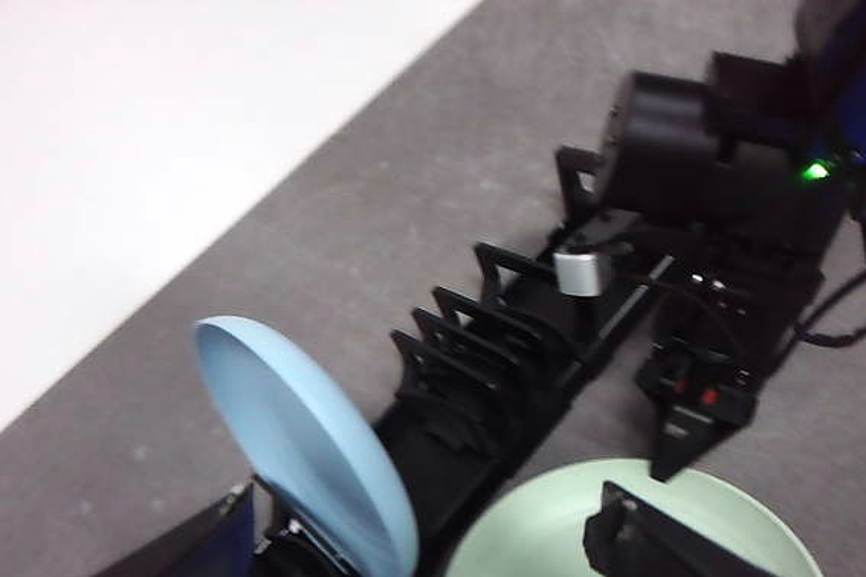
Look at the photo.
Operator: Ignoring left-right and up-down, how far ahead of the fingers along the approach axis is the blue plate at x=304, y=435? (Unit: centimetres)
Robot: 30.2 cm.
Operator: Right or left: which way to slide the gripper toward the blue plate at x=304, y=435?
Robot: Left.
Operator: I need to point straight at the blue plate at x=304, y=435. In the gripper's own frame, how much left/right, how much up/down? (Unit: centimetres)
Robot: Left 8.2 cm and down 13.3 cm.
